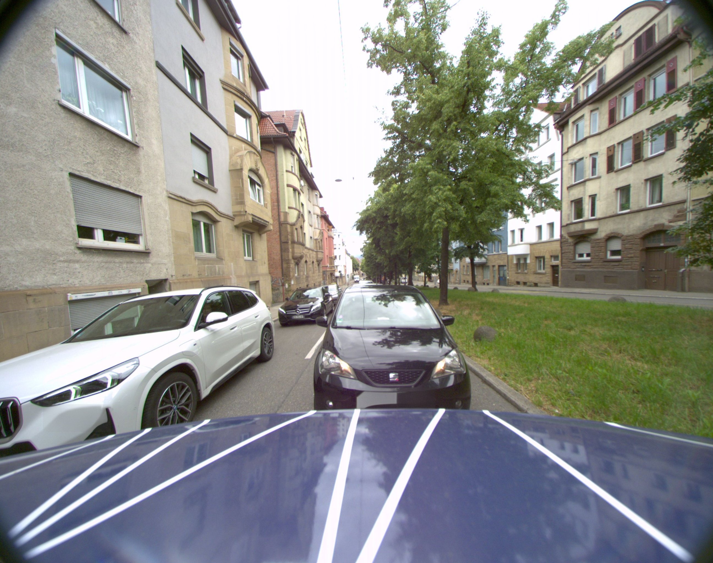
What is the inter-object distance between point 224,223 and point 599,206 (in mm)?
26212

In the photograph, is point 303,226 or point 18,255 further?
point 303,226

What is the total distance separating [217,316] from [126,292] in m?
4.98

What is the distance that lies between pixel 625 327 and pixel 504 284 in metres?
30.9

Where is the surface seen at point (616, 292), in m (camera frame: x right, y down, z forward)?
(17.89, 0.54, 17.31)

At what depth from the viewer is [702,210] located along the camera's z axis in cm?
432

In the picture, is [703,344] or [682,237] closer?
[703,344]

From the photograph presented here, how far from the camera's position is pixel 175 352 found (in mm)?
2859

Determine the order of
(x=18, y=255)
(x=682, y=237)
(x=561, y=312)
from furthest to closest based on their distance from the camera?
(x=561, y=312), (x=682, y=237), (x=18, y=255)

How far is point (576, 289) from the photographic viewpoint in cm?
2099

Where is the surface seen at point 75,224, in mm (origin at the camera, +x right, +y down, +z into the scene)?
(-6693, -1415, 5927)

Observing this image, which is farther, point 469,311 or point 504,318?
point 469,311

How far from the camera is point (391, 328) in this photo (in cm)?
401

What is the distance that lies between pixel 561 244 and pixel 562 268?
7.32 ft

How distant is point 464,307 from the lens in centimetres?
1077

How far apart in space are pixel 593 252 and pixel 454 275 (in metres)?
31.3

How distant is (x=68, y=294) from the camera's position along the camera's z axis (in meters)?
5.60

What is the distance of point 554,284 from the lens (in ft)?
80.6

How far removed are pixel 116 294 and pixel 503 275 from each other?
3732 centimetres

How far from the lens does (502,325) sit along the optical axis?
6587mm

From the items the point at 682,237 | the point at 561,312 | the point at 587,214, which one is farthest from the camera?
the point at 587,214

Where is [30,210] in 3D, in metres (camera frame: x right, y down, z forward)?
(-6.59, -1.47, 5.04)

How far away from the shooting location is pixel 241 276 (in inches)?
537
